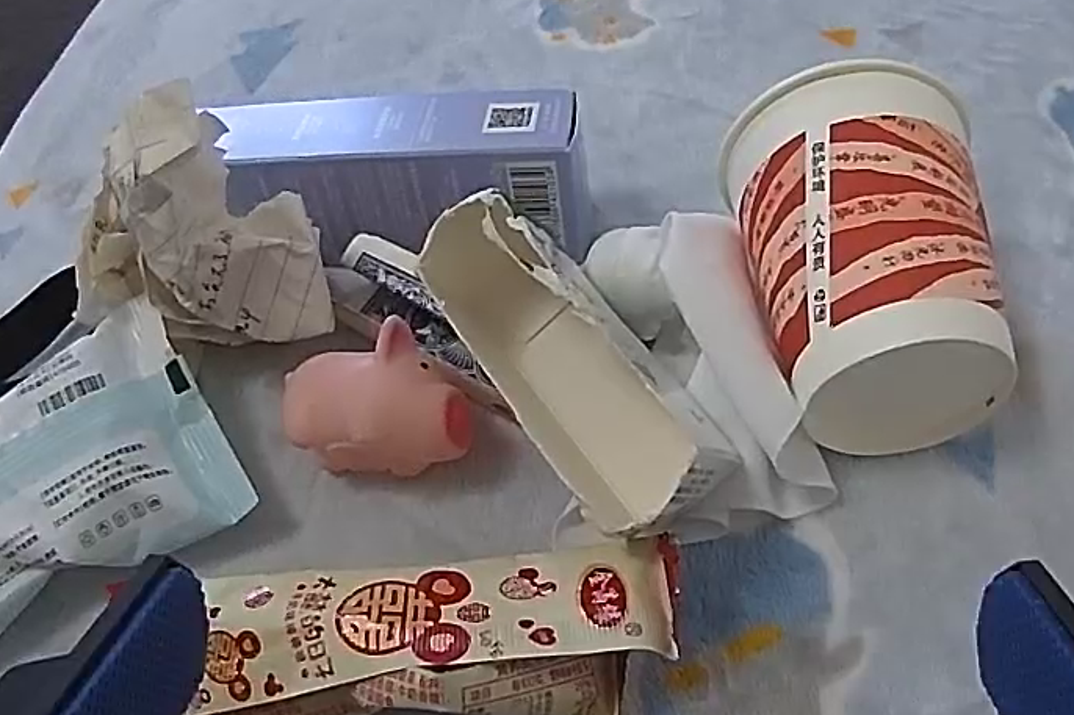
Which side of the image would the red-and-white paper cup move toward on its way to the purple box at 371,165, the left or the right?
=> Left.
quick one: does the wipes pack move right or left to get to the red-and-white paper cup?
=> Right.
is a 2.9 centimeters opening between the fingers wide enough for the red-and-white paper cup? (Y/N)
=> N.
Considering only the vertical axis of the image, is the wipes pack down or up from the purple box at 371,165?
=> Down.
Which horizontal direction does the wipes pack take toward the torn carton at 614,426 in this image, right or left?
=> Right.
To get to the purple box at 371,165, what vertical direction in the photo does the torn carton at 614,426 need to move in?
=> Up.
The torn carton at 614,426 is the goal: which vertical direction on screen gets the red-and-white paper cup there?
=> Down.
is a 1.4 centimeters opening between the fingers too small for the torn carton at 614,426? (Y/N)
=> Y.
